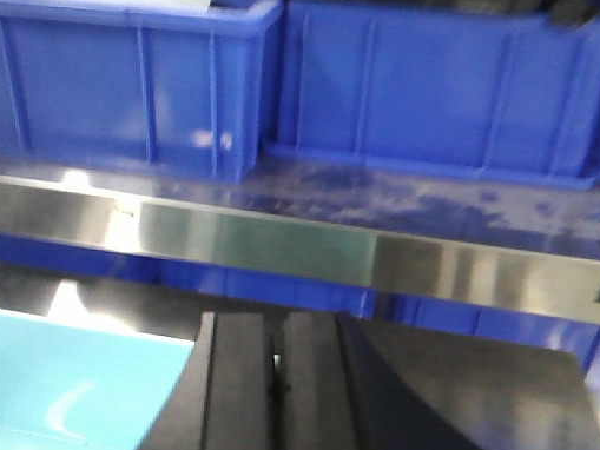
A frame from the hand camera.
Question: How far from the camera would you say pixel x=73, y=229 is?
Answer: ~52.6 cm

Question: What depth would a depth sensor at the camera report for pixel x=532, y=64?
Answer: ~56.0 cm

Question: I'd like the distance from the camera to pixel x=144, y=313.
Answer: ~51.9 cm

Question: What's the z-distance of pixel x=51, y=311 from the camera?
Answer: ~51.5 cm

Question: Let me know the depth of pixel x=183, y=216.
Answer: ~50.3 cm

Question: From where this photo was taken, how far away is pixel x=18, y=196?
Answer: ~52.1 cm

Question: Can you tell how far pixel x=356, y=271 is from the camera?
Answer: ~49.8 cm

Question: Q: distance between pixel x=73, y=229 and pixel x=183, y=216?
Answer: ~10.8 cm

